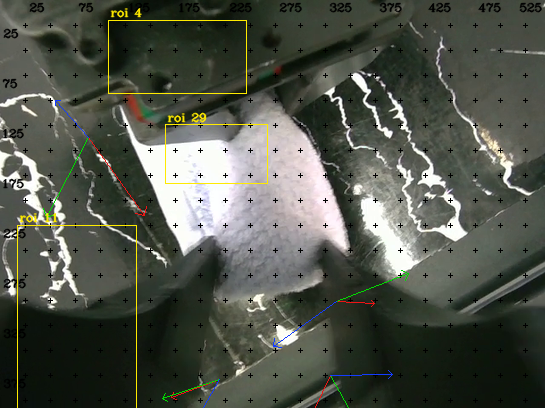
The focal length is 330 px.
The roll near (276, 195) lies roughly 36 mm from the fingertips.
